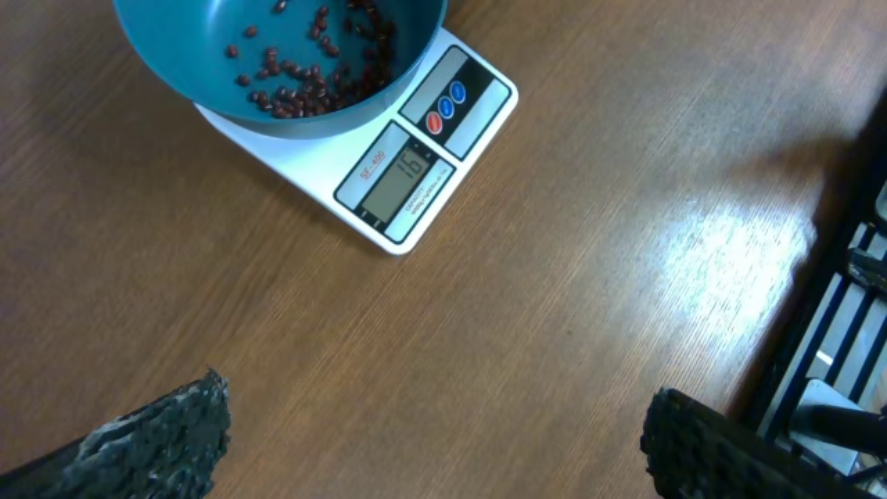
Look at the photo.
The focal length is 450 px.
Query: How far left/right must the TCP travel to sit in line with the scale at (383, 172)?
Result: About 4.1cm to the left.
Query: find the forward offset of the scale from the fingertips along the gripper's pointing direction
Result: About 22.3cm along the axis.
